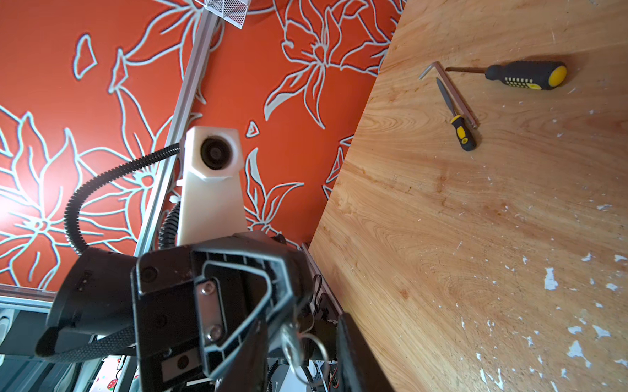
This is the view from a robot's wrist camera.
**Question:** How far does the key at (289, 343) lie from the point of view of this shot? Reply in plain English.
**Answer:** The key at (289, 343) appears at a camera distance of 109 millimetres.

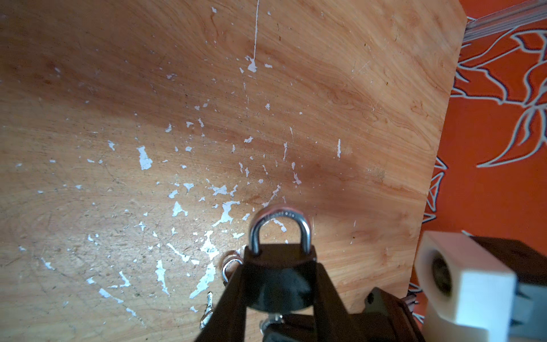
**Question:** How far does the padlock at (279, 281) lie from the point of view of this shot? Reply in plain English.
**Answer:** The padlock at (279, 281) appears at a camera distance of 82 millimetres.

